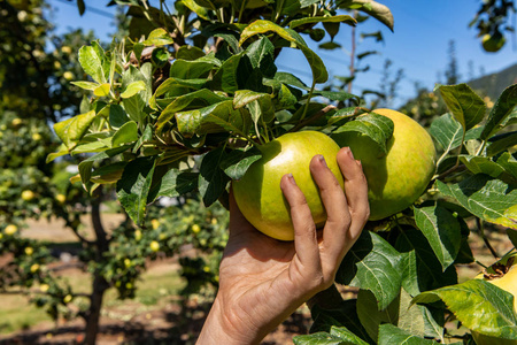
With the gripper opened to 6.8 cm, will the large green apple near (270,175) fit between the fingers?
no
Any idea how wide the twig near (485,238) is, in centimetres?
0.4 cm
